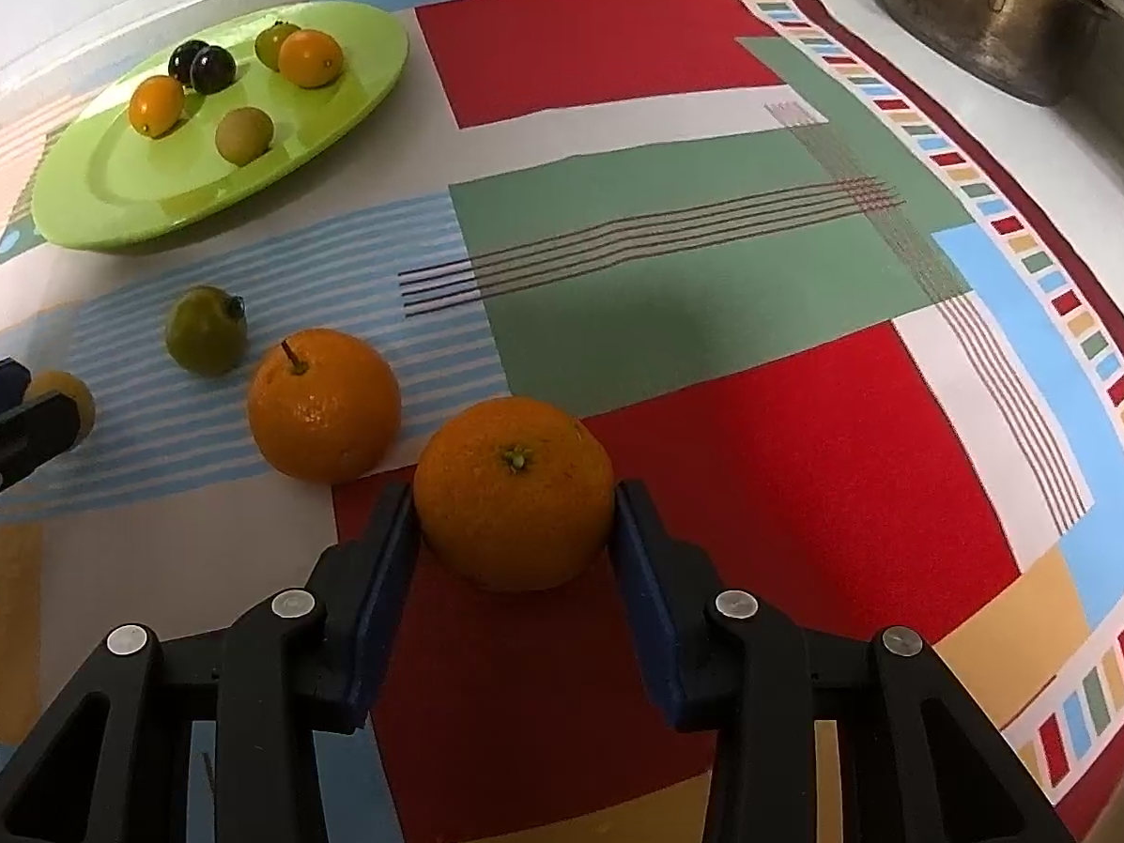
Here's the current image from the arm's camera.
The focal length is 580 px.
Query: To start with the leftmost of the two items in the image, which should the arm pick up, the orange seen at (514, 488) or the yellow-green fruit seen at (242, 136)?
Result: the yellow-green fruit
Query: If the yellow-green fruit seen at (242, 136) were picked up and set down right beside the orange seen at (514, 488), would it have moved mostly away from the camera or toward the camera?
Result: toward the camera
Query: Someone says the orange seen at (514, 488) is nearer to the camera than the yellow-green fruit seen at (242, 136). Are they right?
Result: yes
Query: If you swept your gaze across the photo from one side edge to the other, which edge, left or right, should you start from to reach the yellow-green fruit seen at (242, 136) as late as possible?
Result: right
